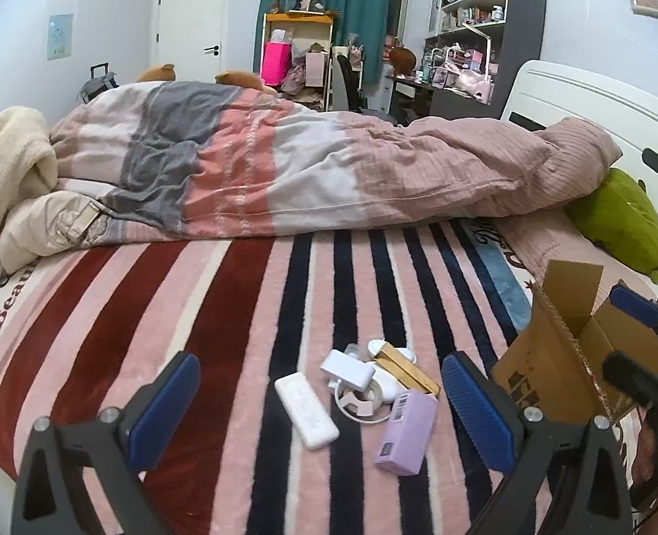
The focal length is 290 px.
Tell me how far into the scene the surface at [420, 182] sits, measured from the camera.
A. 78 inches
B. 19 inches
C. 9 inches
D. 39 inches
B.
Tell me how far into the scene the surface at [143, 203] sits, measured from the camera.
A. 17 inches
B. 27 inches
A.
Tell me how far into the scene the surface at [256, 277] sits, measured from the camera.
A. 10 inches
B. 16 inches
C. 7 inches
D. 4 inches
B.
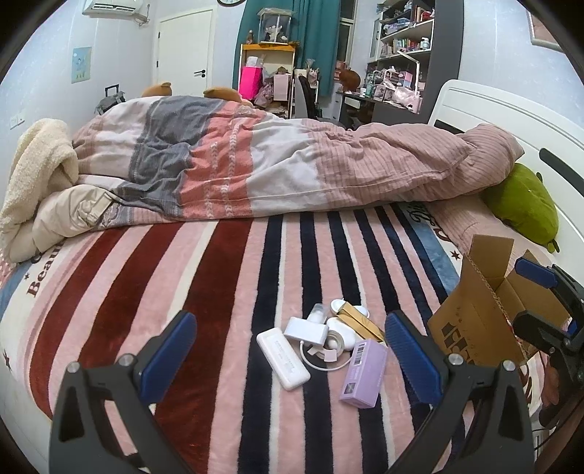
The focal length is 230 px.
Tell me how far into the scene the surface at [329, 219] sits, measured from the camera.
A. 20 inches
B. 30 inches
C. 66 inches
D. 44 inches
A.
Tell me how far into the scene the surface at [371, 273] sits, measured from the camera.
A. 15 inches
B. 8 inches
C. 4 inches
A.
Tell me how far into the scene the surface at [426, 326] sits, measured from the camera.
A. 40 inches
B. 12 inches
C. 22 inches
B.
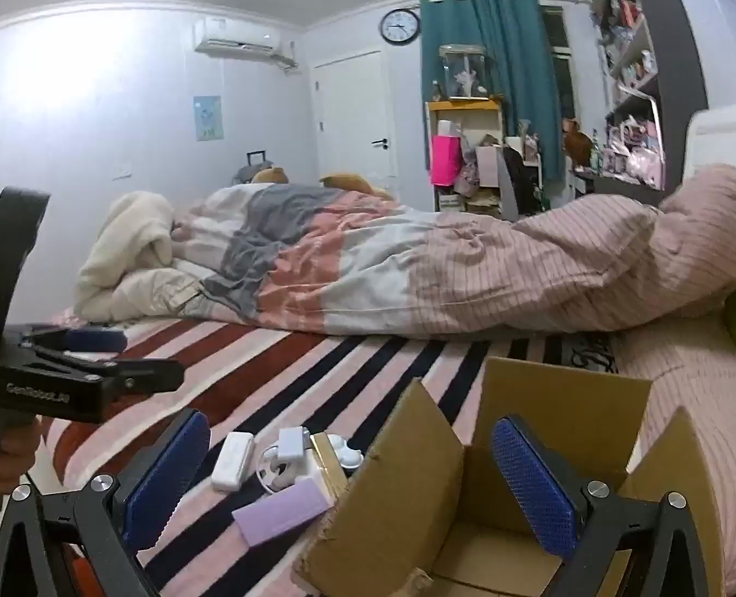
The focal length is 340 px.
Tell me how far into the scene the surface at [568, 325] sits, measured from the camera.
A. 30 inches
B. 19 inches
B.
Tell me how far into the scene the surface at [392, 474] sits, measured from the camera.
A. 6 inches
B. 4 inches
A.
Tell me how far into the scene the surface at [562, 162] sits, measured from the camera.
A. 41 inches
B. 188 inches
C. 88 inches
C.
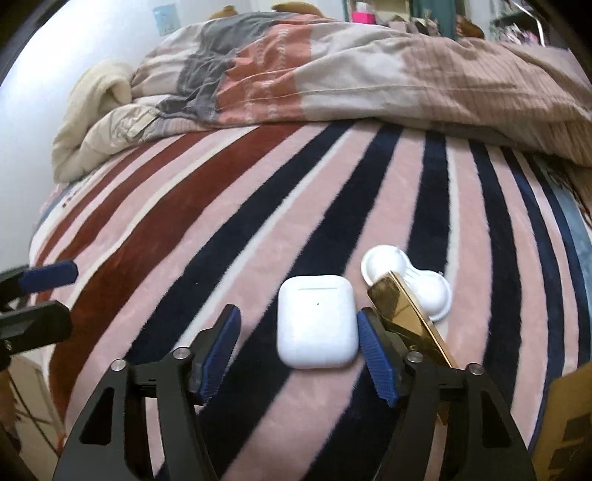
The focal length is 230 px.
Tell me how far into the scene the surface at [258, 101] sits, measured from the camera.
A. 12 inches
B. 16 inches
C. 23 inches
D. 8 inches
A.
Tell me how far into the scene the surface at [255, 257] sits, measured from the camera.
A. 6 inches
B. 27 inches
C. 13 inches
A.
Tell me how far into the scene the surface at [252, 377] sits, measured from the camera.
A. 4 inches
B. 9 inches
A.
